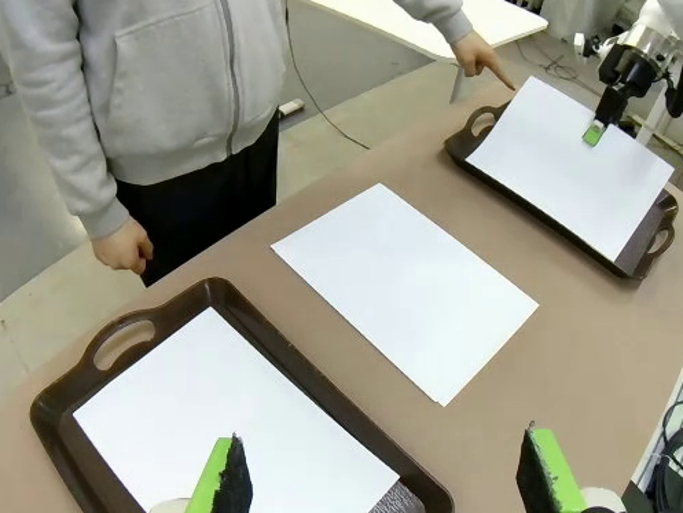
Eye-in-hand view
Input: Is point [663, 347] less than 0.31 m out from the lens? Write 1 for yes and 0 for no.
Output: 0
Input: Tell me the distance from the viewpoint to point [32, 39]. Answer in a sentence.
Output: That's 0.450 m.
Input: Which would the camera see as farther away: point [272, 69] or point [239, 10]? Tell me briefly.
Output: Looks like point [272, 69].
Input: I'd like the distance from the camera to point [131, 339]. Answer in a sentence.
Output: I'd estimate 0.548 m.
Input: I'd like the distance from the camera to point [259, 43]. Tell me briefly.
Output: Approximately 0.660 m.
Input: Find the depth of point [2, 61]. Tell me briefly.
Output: Estimated at 2.835 m.
